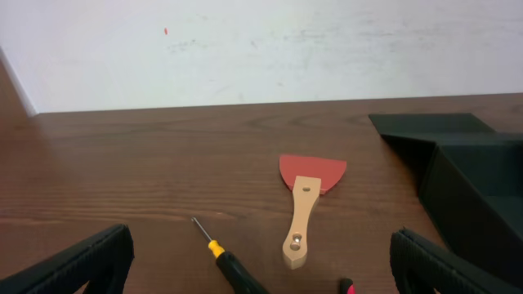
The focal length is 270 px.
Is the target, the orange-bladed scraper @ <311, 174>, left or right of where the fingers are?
right

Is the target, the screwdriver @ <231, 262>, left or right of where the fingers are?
left

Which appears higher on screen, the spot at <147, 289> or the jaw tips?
the jaw tips

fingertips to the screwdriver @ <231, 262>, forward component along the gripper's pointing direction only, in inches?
4.3

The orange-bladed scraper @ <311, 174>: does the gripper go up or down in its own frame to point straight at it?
down

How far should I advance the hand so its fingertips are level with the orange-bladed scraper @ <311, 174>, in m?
0.240

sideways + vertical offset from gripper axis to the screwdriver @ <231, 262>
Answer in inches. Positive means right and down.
-1.2, 5.5

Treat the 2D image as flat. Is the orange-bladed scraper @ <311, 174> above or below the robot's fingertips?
above

